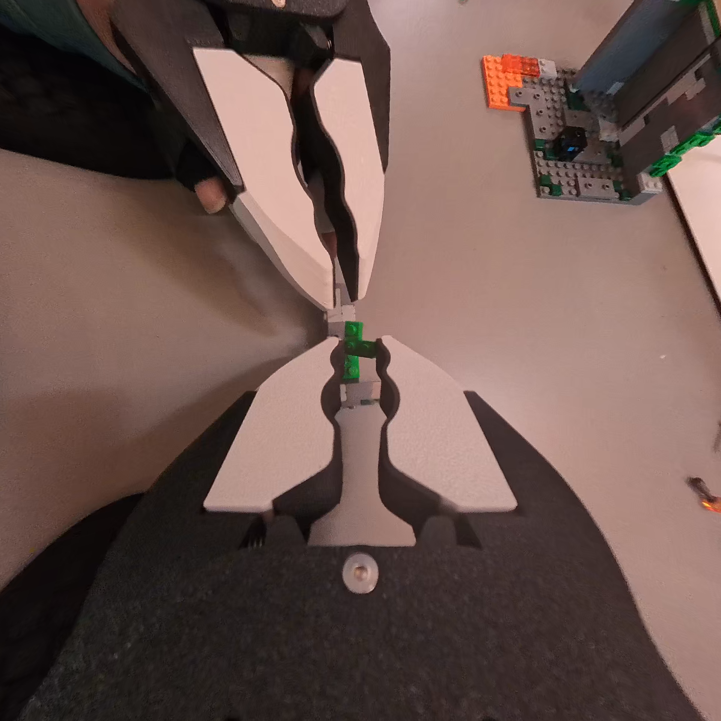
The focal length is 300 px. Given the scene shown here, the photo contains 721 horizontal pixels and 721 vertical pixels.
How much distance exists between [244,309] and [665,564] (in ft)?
1.056

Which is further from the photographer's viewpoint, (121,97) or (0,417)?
(121,97)

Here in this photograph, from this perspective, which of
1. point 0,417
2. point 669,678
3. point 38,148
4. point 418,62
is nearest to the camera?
point 669,678

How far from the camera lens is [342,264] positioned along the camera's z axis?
0.469ft

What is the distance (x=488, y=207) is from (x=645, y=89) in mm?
156

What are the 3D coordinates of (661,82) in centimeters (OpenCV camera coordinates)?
(22.3, -20.7, 22.5)

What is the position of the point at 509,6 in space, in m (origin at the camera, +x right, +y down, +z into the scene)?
(0.135, -0.320, 0.273)

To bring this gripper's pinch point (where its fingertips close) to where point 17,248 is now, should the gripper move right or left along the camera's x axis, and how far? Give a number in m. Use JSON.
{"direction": "left", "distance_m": 0.197}

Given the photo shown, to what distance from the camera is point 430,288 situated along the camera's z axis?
21.1 cm

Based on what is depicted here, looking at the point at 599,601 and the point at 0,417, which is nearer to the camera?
the point at 599,601

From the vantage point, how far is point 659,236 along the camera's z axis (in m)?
0.253

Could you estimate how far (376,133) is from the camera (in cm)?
12.9

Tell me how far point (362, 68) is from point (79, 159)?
18.0 centimetres

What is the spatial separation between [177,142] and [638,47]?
334 mm

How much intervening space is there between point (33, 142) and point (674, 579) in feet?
1.577

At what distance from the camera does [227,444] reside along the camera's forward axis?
7.7 centimetres

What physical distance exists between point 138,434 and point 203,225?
0.433ft

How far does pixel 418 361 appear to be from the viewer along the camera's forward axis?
109mm

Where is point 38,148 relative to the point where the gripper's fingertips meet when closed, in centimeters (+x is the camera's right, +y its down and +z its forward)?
(-19.0, -11.6, 3.4)

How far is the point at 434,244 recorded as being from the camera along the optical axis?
218 mm

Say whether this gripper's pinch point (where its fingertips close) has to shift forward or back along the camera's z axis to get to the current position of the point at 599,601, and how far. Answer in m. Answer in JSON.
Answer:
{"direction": "back", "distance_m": 0.094}

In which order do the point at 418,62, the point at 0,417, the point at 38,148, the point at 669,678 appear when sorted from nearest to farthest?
the point at 669,678
the point at 0,417
the point at 38,148
the point at 418,62

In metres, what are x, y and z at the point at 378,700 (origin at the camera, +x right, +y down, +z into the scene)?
(0.002, 0.042, 0.038)

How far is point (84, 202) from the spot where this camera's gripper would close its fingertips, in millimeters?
193

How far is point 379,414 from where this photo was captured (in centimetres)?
18.9

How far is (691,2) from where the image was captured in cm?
20.0

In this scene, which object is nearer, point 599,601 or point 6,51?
point 599,601
